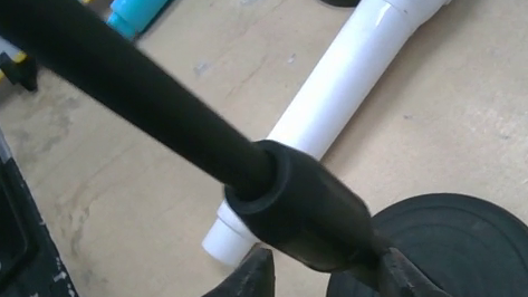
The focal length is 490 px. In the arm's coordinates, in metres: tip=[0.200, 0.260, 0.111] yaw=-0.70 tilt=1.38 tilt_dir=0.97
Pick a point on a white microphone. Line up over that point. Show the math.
White microphone: at (352, 67)
Spot straight below the gripper: (326, 257)
Offset right in the picture ≈ -0.017 m (measured parallel to the ground, though from here the point appears right of the landing spot)
Offset up in the picture ≈ 0.135 m
Picture right, in the arm's axes = (cos(yaw), sin(yaw)) = (cos(-0.70), sin(-0.70)) = (0.765, -0.644)
Picture up, in the arm's axes = (-sin(yaw), cos(yaw)) = (0.644, 0.765)
Move = offset right × picture right + offset up × picture up = -0.017 × (0.765, -0.644) + 0.135 × (0.644, 0.765) = (0.074, 0.114) m
Target = tip + move = (0.200, 0.260) + (0.074, 0.114) = (0.274, 0.374) m
Length of the move = √(0.074² + 0.114²) = 0.136 m
Lined up before the move (within 0.02 m)? 0.136 ≥ 0.02, so no
